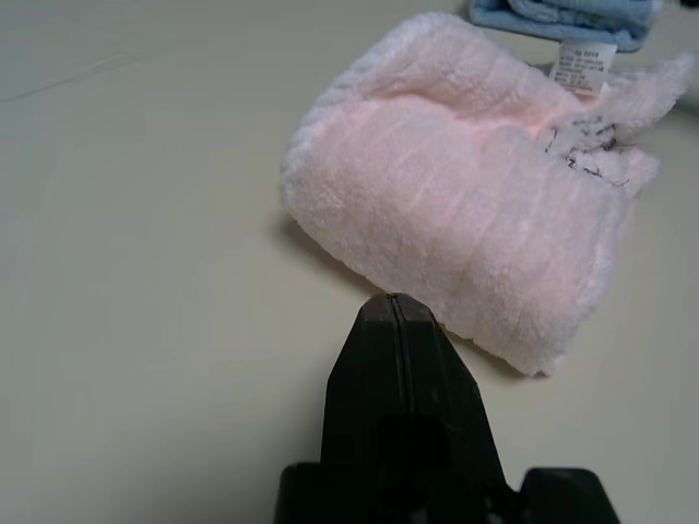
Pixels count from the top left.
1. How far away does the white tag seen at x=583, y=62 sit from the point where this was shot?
Maybe 22.0 centimeters.
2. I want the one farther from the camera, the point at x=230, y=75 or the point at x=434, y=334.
The point at x=230, y=75 sits farther back.
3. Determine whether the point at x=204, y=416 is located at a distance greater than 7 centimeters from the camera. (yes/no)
yes
